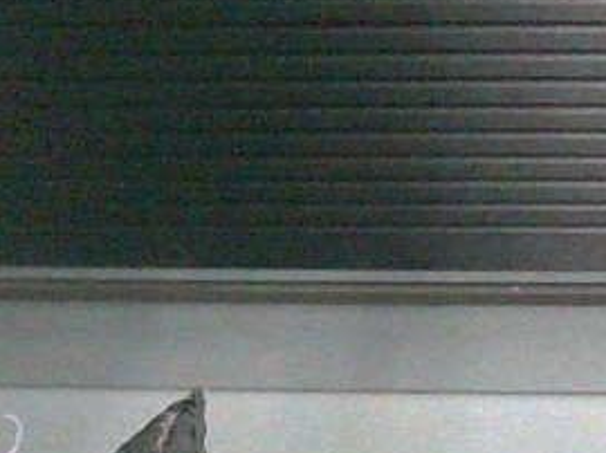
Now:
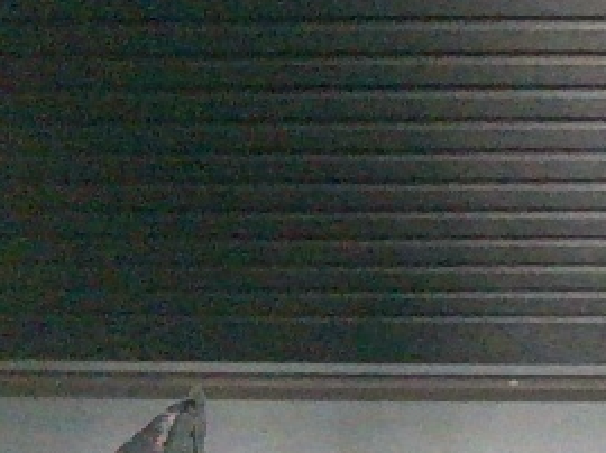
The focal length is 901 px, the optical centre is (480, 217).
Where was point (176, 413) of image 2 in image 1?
on the gripper
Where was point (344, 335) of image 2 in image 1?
[368, 245]
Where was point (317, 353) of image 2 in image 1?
[344, 261]
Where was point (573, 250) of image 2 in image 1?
[565, 167]
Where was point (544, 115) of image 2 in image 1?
[540, 48]
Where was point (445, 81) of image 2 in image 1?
[457, 18]
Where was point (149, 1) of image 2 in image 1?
out of view
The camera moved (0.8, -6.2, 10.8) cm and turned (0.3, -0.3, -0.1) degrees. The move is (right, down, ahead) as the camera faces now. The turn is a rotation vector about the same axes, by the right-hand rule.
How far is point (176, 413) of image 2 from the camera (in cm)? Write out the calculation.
In image 1: it moves with the camera, so can't triangulate
Depth by eye ≈ 9.7 cm
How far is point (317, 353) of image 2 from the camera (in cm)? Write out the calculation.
In image 1: (344, 261)
Lens distortion: small
Without the rotation = (344, 261) rotated by (-0.3, 0.3, 0.1) degrees = (349, 265)
Parallax in y = 265 - 353 = -88 px
Pixels from centre = 265 - 217 = 48 px
Depth = (focal length · move down - pixels from centre · move ahead) / parallax = (901 · (-6.2) - 48 · 10.8) / (-88) = (-5586.2 - 518.4) / (-88) = -6104.6 / (-88) = 69.4 cm
